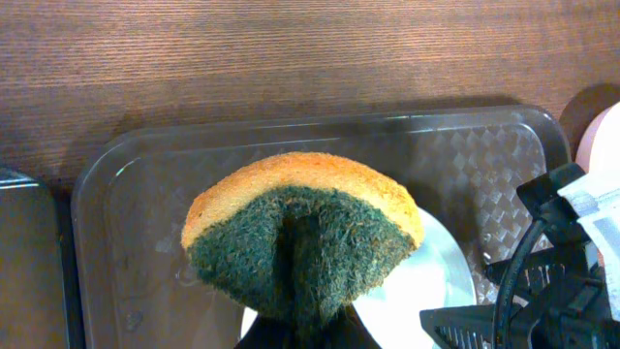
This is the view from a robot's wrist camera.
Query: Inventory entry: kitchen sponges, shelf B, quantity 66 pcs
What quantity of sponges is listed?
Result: 66 pcs
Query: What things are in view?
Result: Sponge, tray, white plate, wooden table, gripper
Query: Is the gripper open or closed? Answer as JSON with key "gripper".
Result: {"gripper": "closed"}
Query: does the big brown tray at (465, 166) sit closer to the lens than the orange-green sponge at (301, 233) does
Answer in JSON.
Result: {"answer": false}
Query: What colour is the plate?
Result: White
